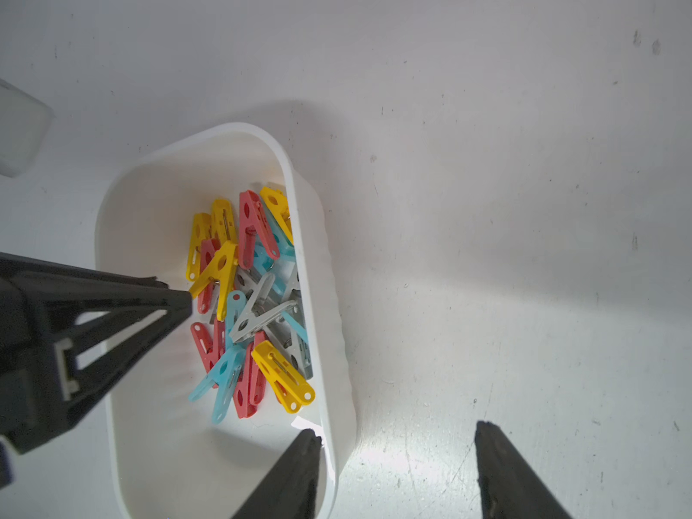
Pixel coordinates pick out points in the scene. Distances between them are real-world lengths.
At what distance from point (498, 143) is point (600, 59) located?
78 millimetres

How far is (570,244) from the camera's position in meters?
0.18

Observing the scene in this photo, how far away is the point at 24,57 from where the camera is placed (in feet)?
1.15

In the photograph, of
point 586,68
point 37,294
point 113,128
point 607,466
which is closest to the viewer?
point 37,294

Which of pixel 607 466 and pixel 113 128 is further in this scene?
pixel 113 128

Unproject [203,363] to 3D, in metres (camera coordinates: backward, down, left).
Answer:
(-0.252, 0.082, 0.120)

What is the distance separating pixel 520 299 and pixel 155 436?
271mm

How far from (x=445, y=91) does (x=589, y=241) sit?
0.14 meters

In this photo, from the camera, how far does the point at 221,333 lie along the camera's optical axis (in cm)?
24.1

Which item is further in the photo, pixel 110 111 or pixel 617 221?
pixel 110 111

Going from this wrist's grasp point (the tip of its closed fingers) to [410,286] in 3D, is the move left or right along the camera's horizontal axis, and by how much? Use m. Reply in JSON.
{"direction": "right", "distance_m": 0.036}

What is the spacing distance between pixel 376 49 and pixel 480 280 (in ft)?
0.60

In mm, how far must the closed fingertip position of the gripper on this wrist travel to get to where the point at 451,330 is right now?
120

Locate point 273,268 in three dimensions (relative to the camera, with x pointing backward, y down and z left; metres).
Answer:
(-0.234, 0.007, 0.056)

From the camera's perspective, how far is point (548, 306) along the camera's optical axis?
7.06 inches

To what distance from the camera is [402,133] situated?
21.6 cm

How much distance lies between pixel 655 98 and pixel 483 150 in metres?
0.10

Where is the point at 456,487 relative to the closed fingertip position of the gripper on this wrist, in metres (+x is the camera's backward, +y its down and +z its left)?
(-0.095, 0.090, -0.063)

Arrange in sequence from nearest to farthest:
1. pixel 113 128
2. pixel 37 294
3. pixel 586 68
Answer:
pixel 37 294, pixel 586 68, pixel 113 128

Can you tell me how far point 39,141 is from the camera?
0.33 meters

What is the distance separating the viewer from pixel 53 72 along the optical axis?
1.097ft

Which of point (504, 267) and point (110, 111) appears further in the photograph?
point (110, 111)

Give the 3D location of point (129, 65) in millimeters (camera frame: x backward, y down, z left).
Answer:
(-302, -178, 211)

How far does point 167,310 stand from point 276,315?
0.227 ft

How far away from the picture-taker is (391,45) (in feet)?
0.74

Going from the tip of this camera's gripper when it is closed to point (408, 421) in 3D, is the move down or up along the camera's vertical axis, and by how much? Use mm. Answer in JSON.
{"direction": "down", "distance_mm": 54}

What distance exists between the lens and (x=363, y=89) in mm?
228
